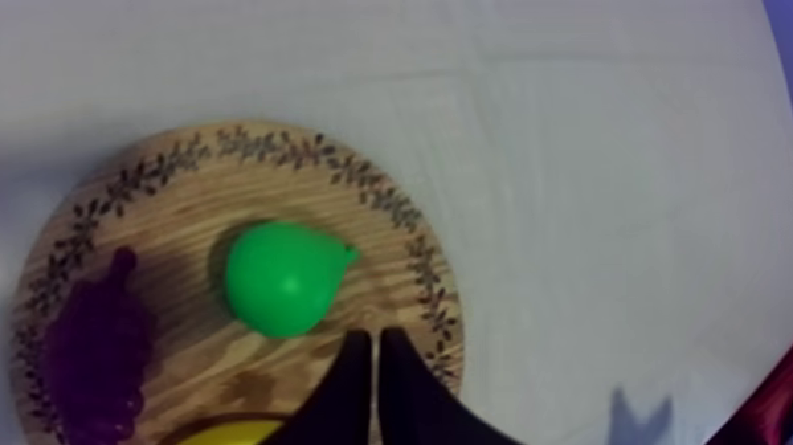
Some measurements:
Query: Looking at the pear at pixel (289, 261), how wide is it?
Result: 6.7 centimeters
